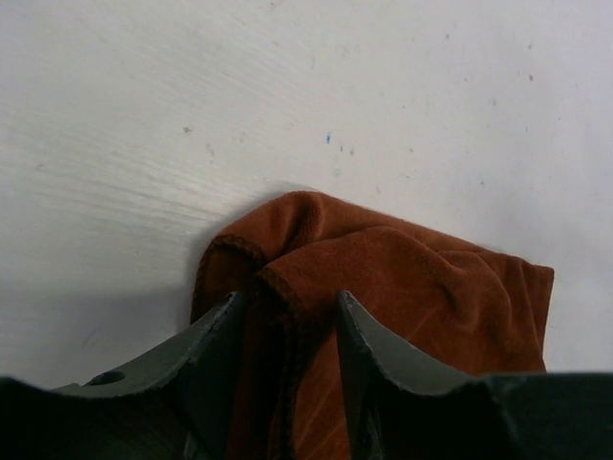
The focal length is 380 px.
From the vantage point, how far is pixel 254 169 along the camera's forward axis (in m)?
0.18

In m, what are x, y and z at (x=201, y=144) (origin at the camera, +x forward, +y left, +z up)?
(0.167, 0.046, 0.038)

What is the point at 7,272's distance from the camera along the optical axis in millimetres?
129

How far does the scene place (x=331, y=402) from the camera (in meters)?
0.18

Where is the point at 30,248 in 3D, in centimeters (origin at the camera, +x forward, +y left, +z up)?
(13.3, 9.7, -0.7)

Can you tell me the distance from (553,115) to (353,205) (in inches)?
11.32

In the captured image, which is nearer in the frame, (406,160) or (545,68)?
(406,160)

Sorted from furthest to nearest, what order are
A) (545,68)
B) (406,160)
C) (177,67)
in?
(545,68)
(406,160)
(177,67)

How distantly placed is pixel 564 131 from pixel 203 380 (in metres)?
0.44

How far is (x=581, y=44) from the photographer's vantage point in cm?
39.8

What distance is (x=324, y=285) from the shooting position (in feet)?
0.53

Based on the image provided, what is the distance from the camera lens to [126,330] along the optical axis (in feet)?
0.50

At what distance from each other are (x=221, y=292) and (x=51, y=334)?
6.4 centimetres

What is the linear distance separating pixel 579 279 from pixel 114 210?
19.19 inches

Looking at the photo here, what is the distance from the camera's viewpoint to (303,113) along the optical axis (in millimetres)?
197

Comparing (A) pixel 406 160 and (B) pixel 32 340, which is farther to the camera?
(A) pixel 406 160

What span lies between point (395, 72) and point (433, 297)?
0.14 meters

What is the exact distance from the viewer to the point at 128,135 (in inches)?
5.88

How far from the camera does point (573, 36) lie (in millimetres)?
385

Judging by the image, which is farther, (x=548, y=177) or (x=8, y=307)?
(x=548, y=177)

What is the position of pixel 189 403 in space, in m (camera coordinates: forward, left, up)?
(0.073, 0.023, -0.034)

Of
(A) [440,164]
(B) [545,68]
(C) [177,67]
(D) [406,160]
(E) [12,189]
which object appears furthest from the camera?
(B) [545,68]

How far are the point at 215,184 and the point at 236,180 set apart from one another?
10 millimetres
